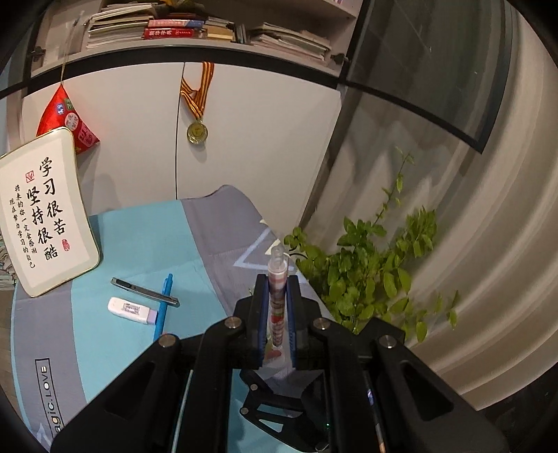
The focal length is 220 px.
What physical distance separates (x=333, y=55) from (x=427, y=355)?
113.7 centimetres

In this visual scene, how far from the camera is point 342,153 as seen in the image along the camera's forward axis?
2.641ft

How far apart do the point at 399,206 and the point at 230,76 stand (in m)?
0.633

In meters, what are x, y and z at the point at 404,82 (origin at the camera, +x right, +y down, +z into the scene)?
(0.380, -0.445, 0.459)

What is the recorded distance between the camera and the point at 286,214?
91.4 centimetres

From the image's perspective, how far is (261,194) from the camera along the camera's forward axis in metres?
0.779

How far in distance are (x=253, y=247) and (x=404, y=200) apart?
499mm

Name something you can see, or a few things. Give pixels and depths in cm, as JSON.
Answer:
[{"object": "patterned pen", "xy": [277, 296], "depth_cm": 11.2}]

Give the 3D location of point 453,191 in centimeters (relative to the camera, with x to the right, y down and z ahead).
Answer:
(52.7, -11.0, 48.6)

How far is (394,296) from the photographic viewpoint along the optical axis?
592 millimetres

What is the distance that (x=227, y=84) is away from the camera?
461 mm

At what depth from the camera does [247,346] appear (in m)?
0.067

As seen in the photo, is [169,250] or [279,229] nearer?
[169,250]

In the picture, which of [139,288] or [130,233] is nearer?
[139,288]

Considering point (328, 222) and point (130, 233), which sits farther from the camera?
point (328, 222)

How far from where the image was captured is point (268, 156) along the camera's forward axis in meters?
0.682

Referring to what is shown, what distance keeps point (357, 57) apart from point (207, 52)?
0.486 m

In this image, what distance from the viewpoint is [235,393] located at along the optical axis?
7.83 inches
